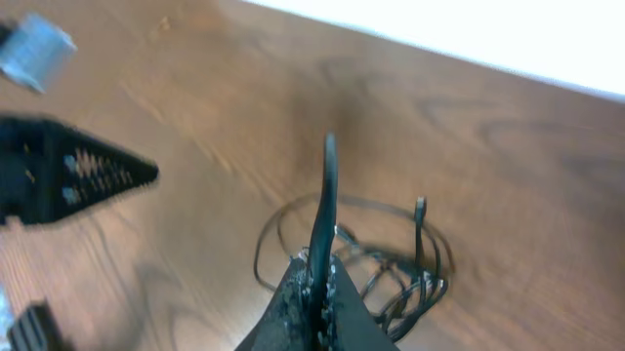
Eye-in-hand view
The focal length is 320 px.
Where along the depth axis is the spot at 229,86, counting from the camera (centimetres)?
It's about 63.6 centimetres away.

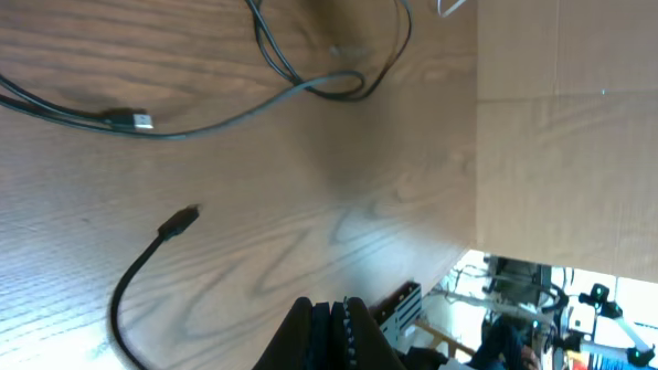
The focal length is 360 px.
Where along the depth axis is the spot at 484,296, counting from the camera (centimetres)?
It's about 305.1 centimetres away.

